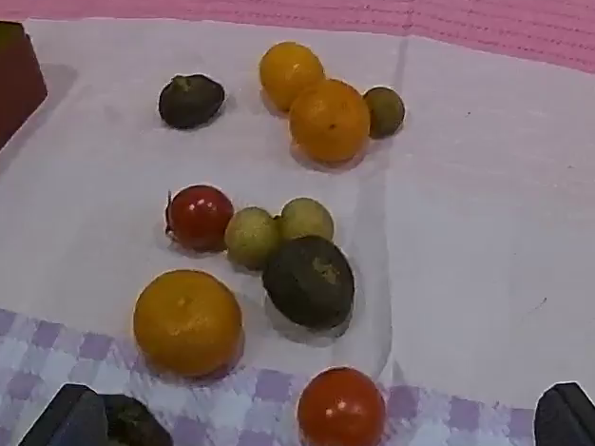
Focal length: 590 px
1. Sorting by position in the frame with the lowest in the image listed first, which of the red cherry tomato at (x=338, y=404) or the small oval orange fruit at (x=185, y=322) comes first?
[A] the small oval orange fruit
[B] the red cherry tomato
[B] the red cherry tomato
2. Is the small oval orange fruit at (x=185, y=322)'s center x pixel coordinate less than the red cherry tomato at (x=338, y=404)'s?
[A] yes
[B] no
[A] yes
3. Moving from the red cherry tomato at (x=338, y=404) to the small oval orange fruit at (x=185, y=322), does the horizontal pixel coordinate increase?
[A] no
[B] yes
[A] no
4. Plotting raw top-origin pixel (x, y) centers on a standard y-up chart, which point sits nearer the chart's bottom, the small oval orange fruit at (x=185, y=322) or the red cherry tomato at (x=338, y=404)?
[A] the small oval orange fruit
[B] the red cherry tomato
[A] the small oval orange fruit
